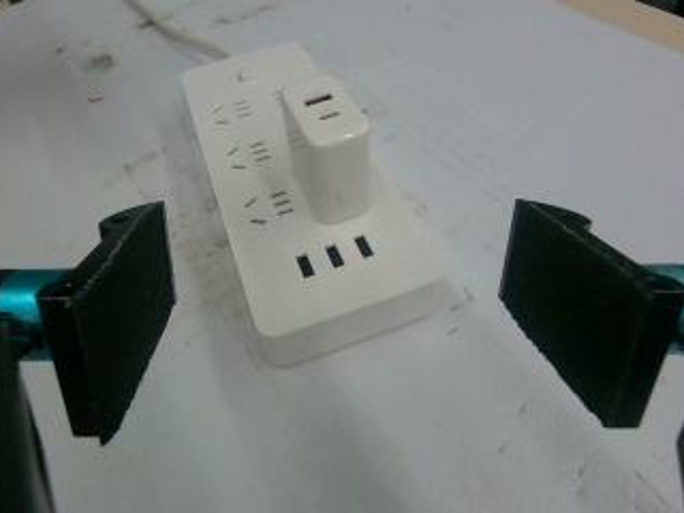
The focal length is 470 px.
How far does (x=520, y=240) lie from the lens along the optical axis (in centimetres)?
10.8

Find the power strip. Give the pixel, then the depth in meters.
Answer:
(319, 246), 0.211 meters

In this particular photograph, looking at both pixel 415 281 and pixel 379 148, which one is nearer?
pixel 415 281

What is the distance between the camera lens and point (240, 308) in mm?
227

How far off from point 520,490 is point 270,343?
109 millimetres

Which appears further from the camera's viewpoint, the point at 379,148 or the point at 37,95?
the point at 37,95

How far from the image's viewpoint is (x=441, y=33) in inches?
14.72

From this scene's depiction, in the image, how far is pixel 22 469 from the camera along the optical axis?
0.151ft

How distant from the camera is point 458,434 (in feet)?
0.62

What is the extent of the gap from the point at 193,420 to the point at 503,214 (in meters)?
0.19

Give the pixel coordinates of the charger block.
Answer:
(330, 146)

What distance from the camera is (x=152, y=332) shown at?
0.323ft

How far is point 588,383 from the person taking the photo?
0.09m

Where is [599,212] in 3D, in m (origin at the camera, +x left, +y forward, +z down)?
(-0.135, 0.257, -0.023)

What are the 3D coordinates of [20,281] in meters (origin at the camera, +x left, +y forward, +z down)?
(0.058, 0.079, 0.004)

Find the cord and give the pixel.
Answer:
[169,33]

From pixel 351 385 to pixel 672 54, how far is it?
0.33 meters

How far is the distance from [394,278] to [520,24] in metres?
0.29

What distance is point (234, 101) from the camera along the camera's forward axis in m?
0.28

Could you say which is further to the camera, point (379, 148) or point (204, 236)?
point (379, 148)
